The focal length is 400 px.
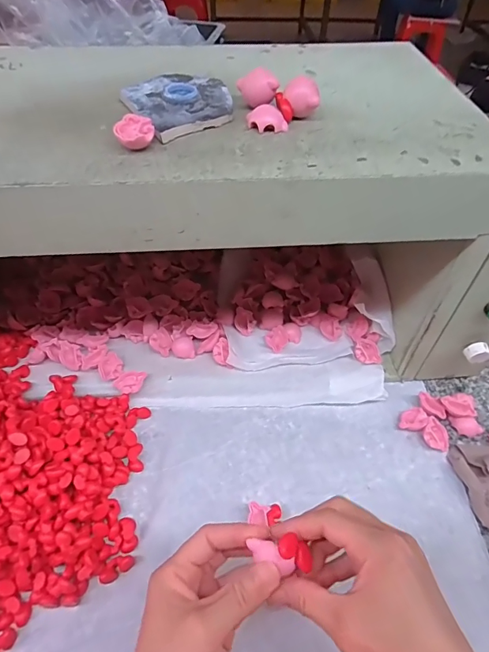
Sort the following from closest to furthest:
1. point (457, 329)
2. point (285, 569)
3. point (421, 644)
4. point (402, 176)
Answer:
point (421, 644) → point (285, 569) → point (402, 176) → point (457, 329)

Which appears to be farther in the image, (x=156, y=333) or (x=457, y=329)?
(x=156, y=333)

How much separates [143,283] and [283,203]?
0.301m

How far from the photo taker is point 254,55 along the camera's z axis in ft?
1.458

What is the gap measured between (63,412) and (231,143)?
0.335m

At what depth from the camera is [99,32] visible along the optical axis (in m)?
0.846

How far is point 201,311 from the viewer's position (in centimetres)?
55.4

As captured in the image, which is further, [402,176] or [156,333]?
[156,333]

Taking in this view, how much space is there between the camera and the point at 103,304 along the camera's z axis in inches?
21.20

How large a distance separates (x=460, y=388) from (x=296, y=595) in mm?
374

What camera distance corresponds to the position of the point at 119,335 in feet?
1.708

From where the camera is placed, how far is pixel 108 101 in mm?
343

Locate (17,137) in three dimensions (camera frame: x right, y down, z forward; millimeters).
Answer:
(-174, -145, 308)

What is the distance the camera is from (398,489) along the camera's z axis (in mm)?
427

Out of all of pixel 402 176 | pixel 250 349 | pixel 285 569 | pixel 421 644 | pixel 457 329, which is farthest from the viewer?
pixel 250 349

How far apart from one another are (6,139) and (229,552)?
35.1 cm

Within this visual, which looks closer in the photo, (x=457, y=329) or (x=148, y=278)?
(x=457, y=329)

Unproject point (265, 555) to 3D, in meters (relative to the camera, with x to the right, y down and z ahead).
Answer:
(0.014, 0.148, 0.258)

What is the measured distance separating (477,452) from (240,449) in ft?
0.870

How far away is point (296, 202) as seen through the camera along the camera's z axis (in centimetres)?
30.2

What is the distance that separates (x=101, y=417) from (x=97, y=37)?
2.687 ft

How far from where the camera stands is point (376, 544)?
0.749ft

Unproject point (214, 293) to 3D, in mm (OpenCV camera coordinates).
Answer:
(-42, -45, 560)
